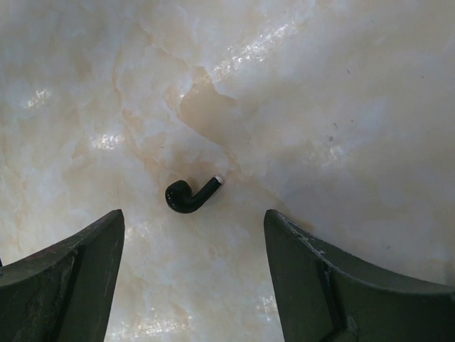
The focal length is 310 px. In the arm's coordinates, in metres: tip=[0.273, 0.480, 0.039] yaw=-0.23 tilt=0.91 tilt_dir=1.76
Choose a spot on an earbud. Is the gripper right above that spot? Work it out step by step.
Earbud: pixel (184, 203)
Where the gripper would land: (212, 209)
Offset right in the picture: about -0.011 m
Offset up in the picture: about 0.005 m
Picture right, in the arm's axes = (cos(yaw), sin(yaw)) = (cos(-0.23), sin(-0.23)) = (0.974, -0.228)
Picture up, in the arm's axes = (-sin(yaw), cos(yaw)) = (0.228, 0.974)
Move = offset right * picture right + offset up * picture up = -0.011 * (0.974, -0.228) + 0.005 * (0.228, 0.974) = (-0.010, 0.007) m
Goal = tip + move = (0.273, 0.480) + (-0.010, 0.007) = (0.263, 0.487) m
Distance to move = sqrt((-0.010)^2 + 0.007^2) = 0.012 m
Lined up (within 0.02 m)? 0.012 < 0.02, so yes
